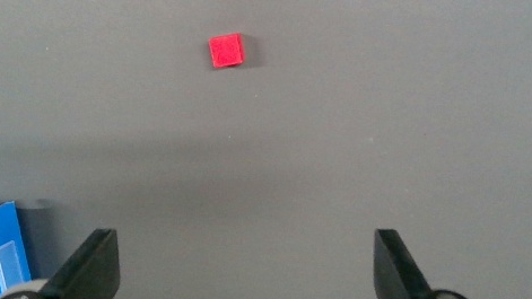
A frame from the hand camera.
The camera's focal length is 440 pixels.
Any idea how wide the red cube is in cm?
4.1 centimeters
